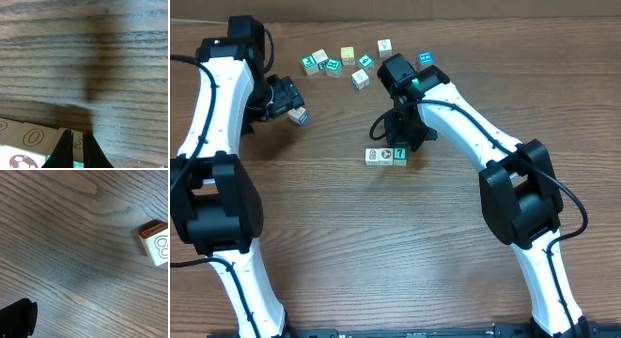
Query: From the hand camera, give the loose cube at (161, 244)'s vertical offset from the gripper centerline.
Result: Up: 19 millimeters
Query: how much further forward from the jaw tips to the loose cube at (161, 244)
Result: About 59 millimeters
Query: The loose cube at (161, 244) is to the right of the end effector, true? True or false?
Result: True
